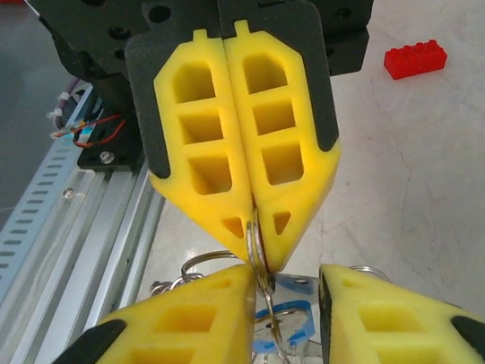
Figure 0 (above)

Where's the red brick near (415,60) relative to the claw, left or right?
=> Right
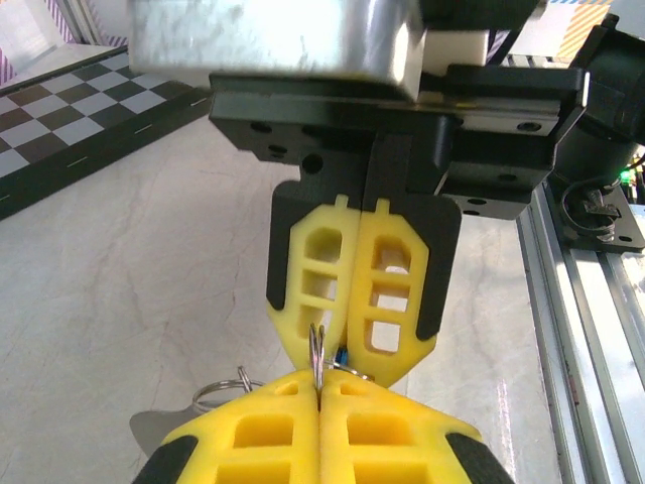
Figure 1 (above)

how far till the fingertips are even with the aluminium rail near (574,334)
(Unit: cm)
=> Roughly 16.8 centimeters
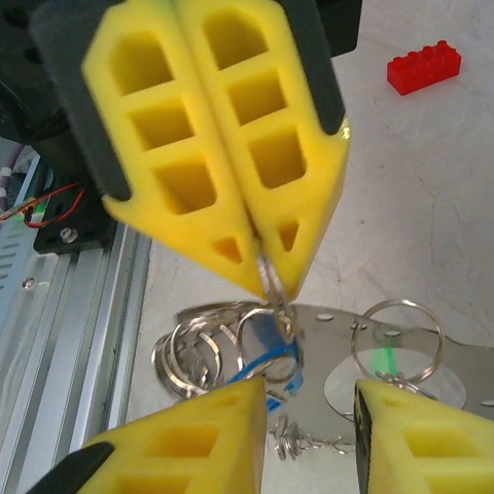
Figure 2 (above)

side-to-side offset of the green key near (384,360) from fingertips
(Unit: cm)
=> 4.8 centimeters to the right
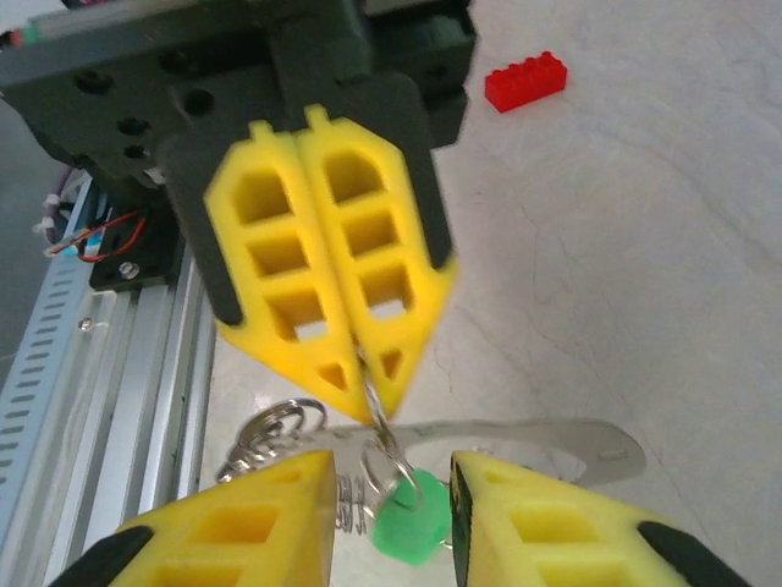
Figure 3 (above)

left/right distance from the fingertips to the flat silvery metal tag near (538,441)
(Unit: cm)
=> 8.1 centimeters to the right
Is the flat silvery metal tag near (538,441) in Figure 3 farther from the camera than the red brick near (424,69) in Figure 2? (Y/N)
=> N
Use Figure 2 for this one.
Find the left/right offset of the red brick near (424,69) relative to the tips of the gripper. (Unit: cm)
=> 11.1 centimeters to the right
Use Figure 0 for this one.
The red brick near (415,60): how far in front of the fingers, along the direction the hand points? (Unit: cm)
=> Roughly 34.0 centimeters
